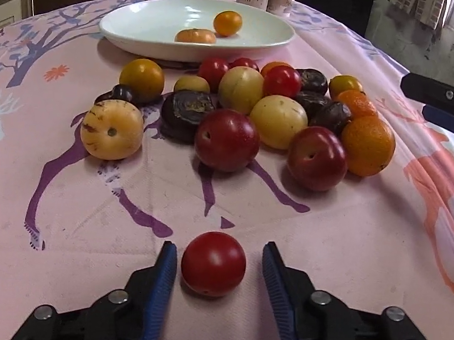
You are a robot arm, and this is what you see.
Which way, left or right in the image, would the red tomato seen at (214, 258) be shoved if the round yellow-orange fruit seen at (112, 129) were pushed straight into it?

Right

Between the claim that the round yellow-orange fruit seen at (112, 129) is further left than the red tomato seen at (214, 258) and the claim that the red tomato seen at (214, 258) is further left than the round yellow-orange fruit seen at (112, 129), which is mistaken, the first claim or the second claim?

The second claim

